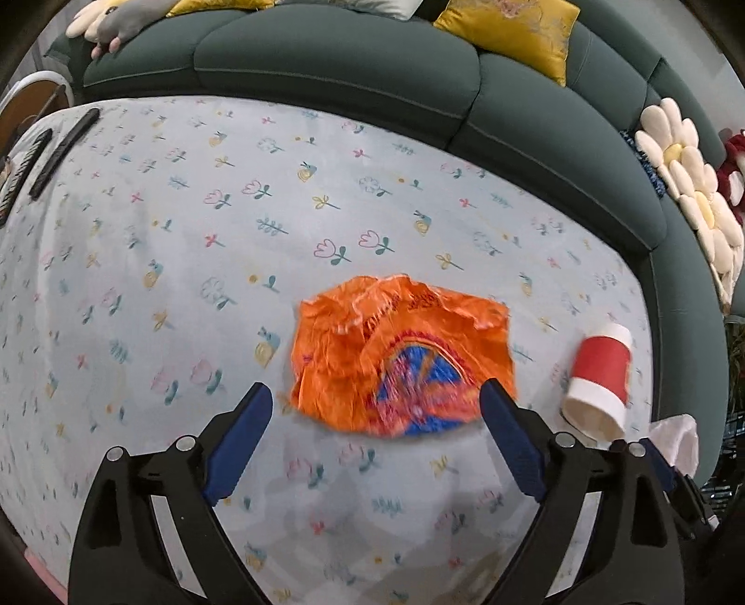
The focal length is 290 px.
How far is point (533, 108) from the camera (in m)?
0.456
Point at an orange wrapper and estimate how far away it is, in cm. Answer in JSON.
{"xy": [394, 356], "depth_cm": 14.8}
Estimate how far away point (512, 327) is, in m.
0.192
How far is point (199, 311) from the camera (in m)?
0.153
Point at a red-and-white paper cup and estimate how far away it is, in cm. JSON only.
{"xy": [596, 399], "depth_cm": 14.5}
